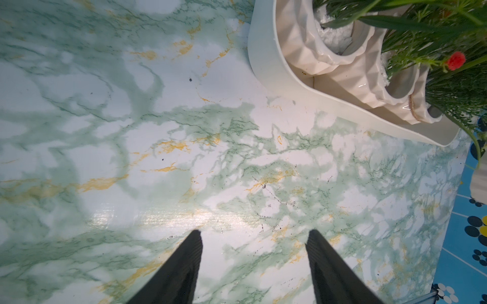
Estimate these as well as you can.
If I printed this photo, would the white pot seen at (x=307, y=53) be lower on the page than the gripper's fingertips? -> nope
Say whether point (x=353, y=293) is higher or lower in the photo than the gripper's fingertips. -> lower
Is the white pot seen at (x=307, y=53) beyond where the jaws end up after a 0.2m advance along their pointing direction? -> nope
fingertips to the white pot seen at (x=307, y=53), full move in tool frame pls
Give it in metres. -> 0.048m right, 0.086m up and 0.102m forward
